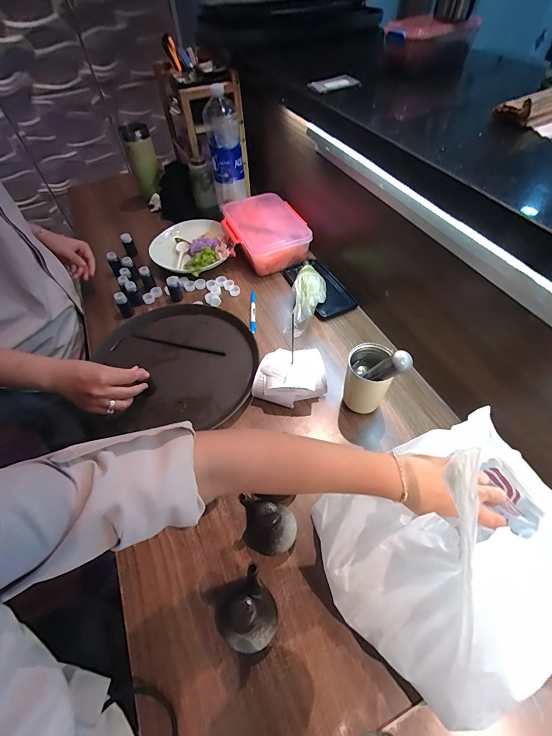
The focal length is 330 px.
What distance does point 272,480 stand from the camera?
308 mm

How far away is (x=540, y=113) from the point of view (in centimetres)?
45.5

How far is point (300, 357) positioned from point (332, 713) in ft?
1.566

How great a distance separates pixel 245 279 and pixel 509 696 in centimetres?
80.7

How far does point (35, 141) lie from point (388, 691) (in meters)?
2.211

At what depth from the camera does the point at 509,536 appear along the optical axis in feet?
1.078

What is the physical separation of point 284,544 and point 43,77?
2.235m

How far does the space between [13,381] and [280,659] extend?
53.0cm

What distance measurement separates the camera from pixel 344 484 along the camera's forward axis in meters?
0.332

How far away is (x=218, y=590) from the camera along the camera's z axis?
443mm

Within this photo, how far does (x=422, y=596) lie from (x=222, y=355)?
500mm

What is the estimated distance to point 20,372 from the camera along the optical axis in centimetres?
48.8

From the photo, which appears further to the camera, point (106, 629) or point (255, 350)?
point (255, 350)

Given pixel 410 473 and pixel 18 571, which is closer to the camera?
pixel 18 571

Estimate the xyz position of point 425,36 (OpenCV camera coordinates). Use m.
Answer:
(0.274, -0.605, 0.601)

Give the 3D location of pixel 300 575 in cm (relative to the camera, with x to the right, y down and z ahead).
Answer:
(3.4, 28.6, 45.4)

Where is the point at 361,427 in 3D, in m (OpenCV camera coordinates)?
(0.154, 0.108, 0.594)

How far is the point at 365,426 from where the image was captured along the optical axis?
1.943 ft

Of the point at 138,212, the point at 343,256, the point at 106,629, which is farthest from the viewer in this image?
the point at 138,212

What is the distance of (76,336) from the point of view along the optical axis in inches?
29.48

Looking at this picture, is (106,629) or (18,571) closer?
(18,571)

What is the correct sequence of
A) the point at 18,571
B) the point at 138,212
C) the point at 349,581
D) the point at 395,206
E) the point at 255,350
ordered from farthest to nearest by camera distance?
the point at 138,212 → the point at 255,350 → the point at 395,206 → the point at 349,581 → the point at 18,571

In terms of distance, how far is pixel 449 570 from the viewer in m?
0.325
